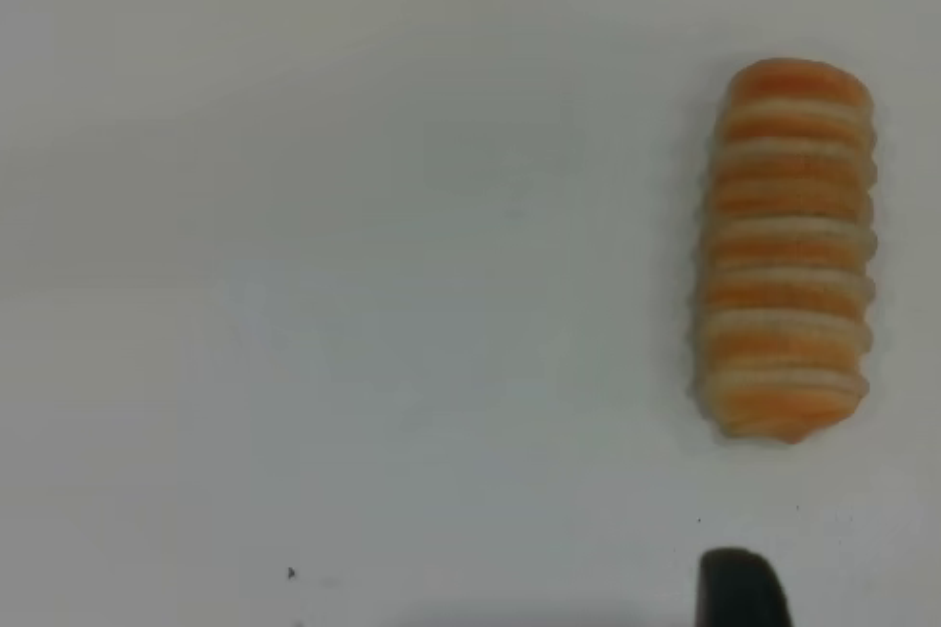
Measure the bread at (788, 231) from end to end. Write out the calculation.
Real size ~ 14.6 cm
Endpoints: (774, 439), (800, 61)
Apparent size = sqrt((800 - 774)**2 + (439 - 61)**2) = 379 px
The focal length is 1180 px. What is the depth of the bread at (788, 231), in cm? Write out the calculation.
Distance from the camera = focal length * real size / apparent size = 1180 * 14.6 / 379 = 45.5 cm
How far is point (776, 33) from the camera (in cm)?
49.3
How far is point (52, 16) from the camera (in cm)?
50.6
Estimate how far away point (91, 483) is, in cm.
45.6
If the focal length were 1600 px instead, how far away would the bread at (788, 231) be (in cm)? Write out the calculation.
Distance from the camera = focal length * real size / apparent size = 1600 * 14.6 / 379 = 61.6 cm
